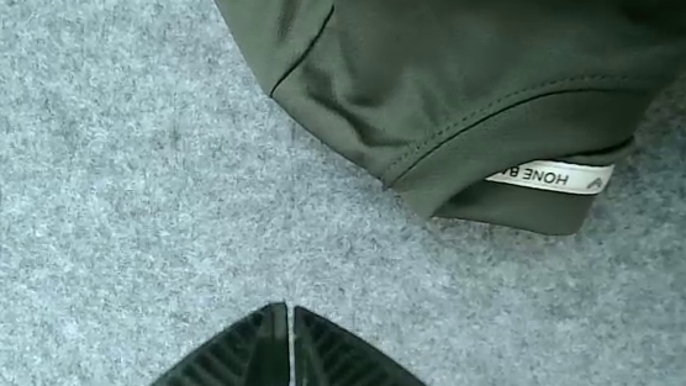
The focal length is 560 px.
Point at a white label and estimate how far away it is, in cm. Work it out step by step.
Location: (559, 176)
Edge pixels: (498, 173), (608, 181)
Size in pixels = sqrt((608 - 498)**2 + (181 - 173)**2) = 110 px
Physical size ~ 3.4 cm
Depth = focal length * physical size / size in pixels = 560 * 3.4 / 110 = 17.3 cm
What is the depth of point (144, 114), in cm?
23.6
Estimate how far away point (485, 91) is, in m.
0.179
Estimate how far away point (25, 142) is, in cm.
25.1
